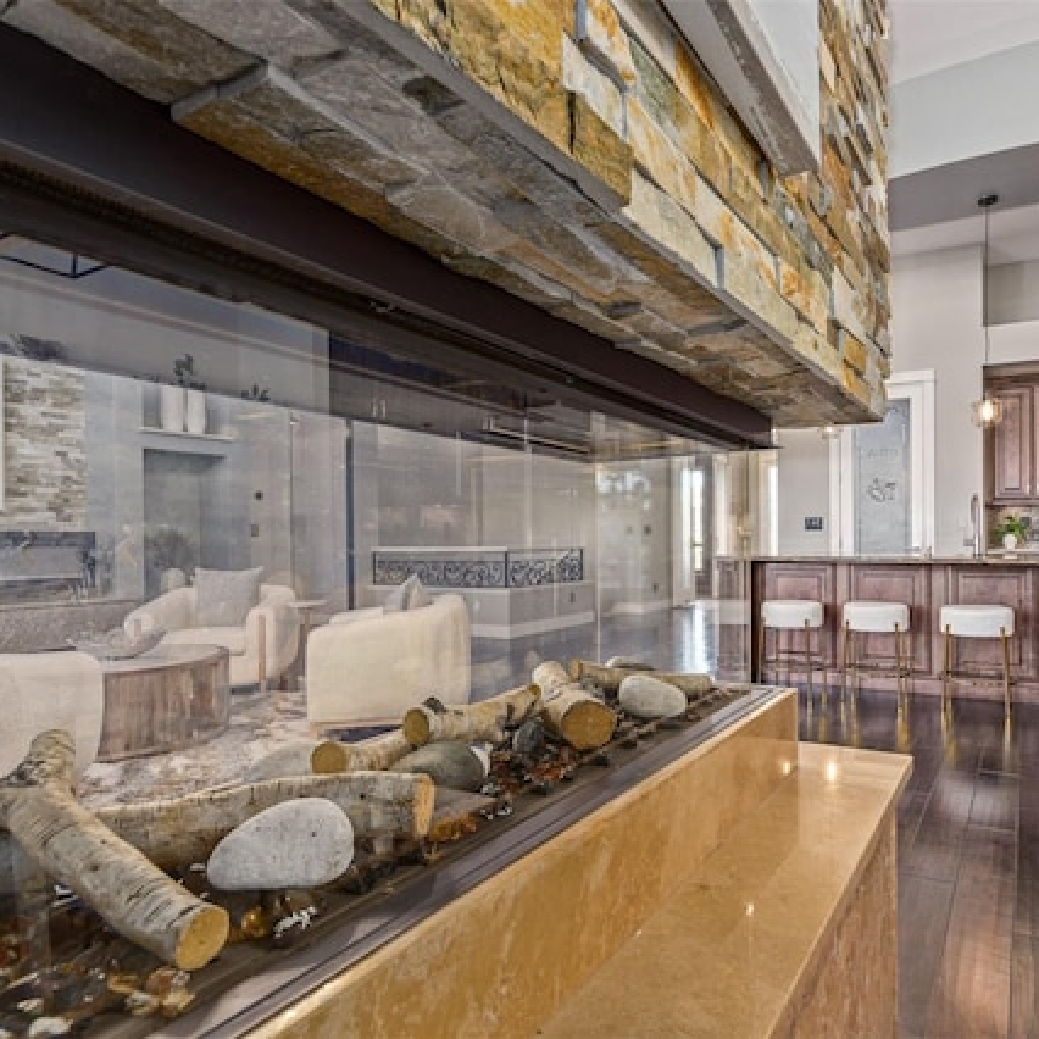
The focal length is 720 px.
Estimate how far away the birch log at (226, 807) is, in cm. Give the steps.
Edge pixels: (99, 818), (437, 788)
Real size ≈ 33.0 cm
Size in the image = √((437 - 99)² + (818 - 788)²) = 339 px
Distance = focal length · real size / size in the image = 720 · 33.0 / 339 = 70.1 cm
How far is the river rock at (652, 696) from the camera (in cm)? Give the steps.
Edge pixels: (617, 691), (688, 704)
Real size ≈ 13.9 cm
Size in the image = √((688 - 617)² + (704 - 691)²) = 72 px
Distance = focal length · real size / size in the image = 720 · 13.9 / 72 = 139.0 cm
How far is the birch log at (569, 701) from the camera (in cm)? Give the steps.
Edge pixels: (530, 674), (611, 741)
Real size ≈ 17.0 cm
Size in the image = √((611 - 530)² + (741 - 674)²) = 105 px
Distance = focal length · real size / size in the image = 720 · 17.0 / 105 = 116.6 cm
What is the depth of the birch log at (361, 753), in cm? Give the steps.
Edge pixels: (309, 766), (413, 748)
Real size ≈ 12.4 cm
Size in the image = √((413 - 309)² + (766 - 748)²) = 106 px
Distance = focal length · real size / size in the image = 720 · 12.4 / 106 = 84.2 cm
